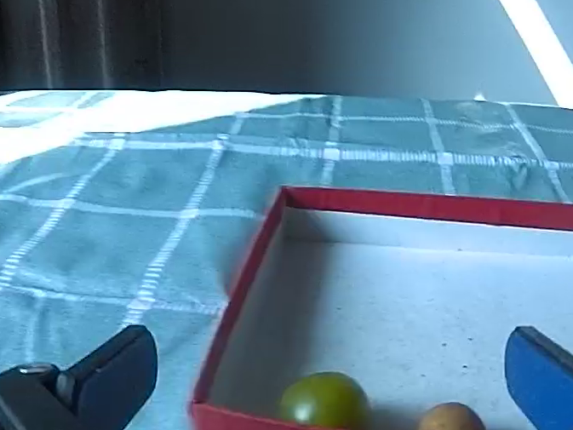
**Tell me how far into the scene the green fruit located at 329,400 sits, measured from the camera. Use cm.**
About 22.6 cm

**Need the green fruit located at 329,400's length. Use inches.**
About 1.3 in

